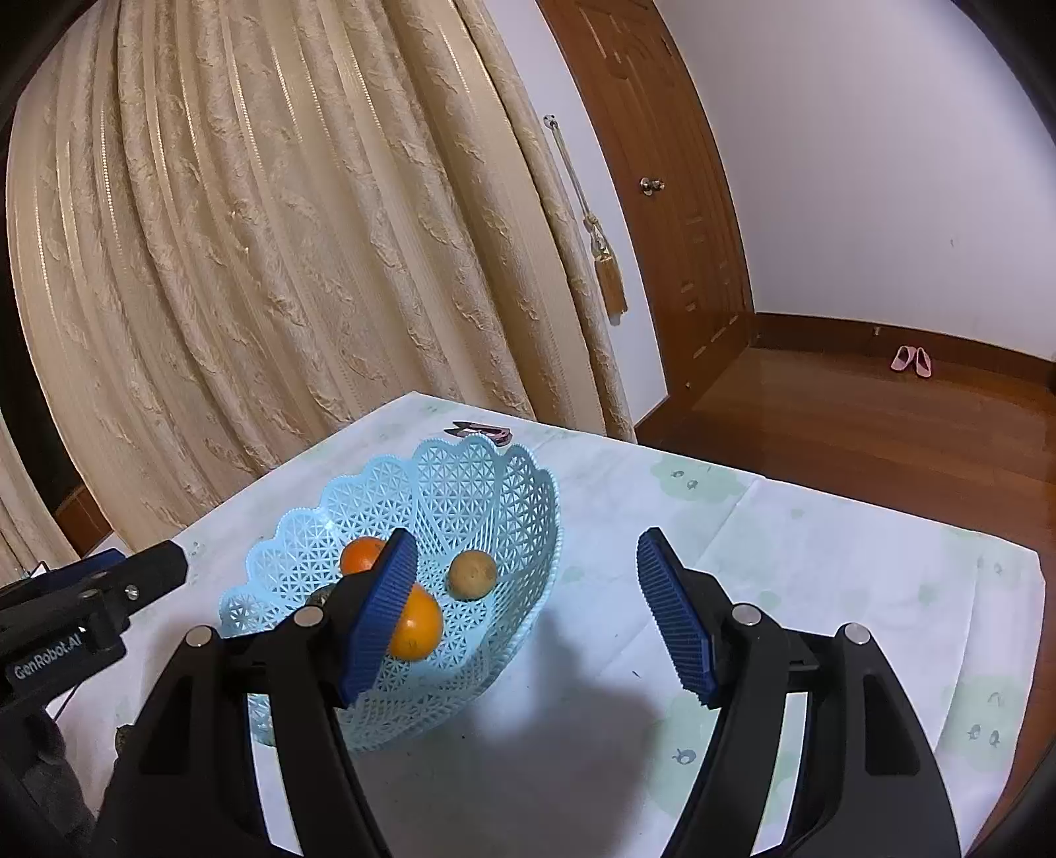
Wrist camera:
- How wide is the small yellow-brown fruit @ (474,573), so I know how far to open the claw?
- Something like 2.6 centimetres.
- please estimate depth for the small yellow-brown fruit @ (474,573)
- I'd estimate 19.7 centimetres.
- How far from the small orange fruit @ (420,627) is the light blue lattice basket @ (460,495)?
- It comes to 10.6 centimetres.
